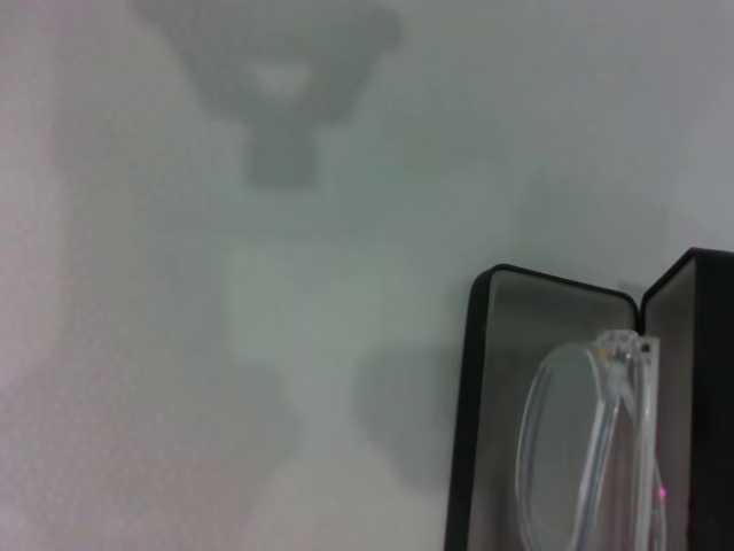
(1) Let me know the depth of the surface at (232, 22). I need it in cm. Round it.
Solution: 28 centimetres
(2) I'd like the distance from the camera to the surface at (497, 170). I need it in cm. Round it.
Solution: 31 centimetres
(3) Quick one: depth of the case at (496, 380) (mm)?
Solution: 272 millimetres
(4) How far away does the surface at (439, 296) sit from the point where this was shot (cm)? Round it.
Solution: 28 centimetres
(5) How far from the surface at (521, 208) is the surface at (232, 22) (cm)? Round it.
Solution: 14 centimetres
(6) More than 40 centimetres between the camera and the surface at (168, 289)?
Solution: nope
